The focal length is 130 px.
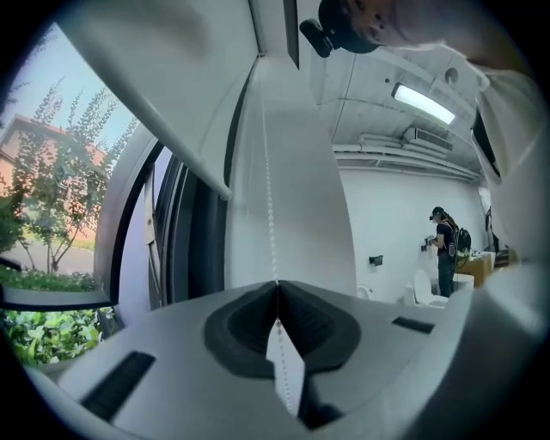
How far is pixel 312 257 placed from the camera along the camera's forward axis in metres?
0.204

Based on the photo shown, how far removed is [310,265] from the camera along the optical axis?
201mm

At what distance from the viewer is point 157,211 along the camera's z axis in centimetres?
21.6

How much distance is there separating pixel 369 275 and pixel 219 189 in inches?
84.79

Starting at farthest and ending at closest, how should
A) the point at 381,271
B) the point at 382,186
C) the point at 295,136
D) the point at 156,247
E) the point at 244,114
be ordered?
the point at 382,186
the point at 381,271
the point at 244,114
the point at 295,136
the point at 156,247

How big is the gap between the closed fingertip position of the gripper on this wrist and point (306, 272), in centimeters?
10.5

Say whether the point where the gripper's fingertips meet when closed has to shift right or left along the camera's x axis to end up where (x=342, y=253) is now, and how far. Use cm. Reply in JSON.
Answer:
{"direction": "right", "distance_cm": 10.3}

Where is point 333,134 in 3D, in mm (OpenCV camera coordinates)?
(898, -1307, 1696)

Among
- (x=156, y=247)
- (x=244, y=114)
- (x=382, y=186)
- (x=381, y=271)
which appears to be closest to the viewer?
(x=156, y=247)

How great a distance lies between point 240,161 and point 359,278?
2.048 meters

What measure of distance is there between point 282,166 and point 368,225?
2.051 m

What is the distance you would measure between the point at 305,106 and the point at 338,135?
1925 millimetres

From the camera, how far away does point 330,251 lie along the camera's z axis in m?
0.202

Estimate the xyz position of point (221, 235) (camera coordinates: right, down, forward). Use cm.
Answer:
(-9.7, 3.0, 21.9)

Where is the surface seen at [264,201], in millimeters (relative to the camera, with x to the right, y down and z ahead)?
(-22, -33, 241)

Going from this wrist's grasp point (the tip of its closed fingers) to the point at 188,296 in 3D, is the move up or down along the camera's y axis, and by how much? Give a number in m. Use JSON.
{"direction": "down", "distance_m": 0.067}

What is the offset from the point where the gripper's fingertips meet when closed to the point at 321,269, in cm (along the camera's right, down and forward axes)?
(6.7, 2.9, 8.7)

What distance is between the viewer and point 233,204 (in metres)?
0.248

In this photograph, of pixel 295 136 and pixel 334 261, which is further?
pixel 295 136

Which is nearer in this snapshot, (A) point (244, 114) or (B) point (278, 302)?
(B) point (278, 302)

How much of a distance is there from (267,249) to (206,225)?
0.366 ft

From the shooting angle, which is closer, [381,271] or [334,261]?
[334,261]

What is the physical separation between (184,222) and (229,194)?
0.094 meters

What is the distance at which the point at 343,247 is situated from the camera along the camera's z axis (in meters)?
0.199

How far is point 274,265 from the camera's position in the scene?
210mm

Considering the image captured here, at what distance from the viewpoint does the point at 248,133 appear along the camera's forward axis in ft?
0.973

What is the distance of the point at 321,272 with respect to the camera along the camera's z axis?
7.68 inches
